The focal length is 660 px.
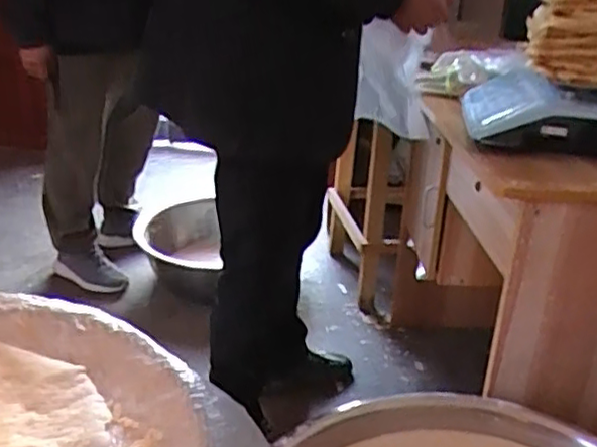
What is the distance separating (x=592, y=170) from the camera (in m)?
0.976

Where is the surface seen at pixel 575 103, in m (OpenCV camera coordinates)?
(0.419, -0.182, 0.980)

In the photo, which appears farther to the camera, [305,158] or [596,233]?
[305,158]

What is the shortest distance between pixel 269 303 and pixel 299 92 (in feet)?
1.987

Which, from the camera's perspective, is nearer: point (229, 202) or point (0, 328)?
point (229, 202)

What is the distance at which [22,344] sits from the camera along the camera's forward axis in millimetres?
1194

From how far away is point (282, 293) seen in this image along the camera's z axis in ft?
4.533

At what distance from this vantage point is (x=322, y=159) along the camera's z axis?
1098mm

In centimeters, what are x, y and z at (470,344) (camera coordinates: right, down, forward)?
(44.3, 31.3, 168.3)

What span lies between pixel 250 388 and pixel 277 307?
274 mm

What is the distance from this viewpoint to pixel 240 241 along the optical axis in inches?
44.55

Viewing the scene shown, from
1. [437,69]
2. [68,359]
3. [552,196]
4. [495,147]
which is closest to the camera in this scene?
[552,196]

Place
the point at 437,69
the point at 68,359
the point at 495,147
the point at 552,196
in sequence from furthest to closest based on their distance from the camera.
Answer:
the point at 437,69
the point at 68,359
the point at 495,147
the point at 552,196

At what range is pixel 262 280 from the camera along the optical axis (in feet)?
4.251

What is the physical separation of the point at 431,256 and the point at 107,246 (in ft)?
4.361

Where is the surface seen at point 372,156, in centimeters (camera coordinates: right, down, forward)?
(19.1, -17.3, 169.4)

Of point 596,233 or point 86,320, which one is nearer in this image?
point 596,233

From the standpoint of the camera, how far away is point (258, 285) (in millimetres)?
1299

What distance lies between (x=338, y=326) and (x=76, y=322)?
2.757 feet

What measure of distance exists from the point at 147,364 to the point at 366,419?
0.352 m

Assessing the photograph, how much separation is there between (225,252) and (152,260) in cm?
98.7

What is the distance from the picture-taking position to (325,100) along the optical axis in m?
0.959

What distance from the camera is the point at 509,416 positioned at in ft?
3.150
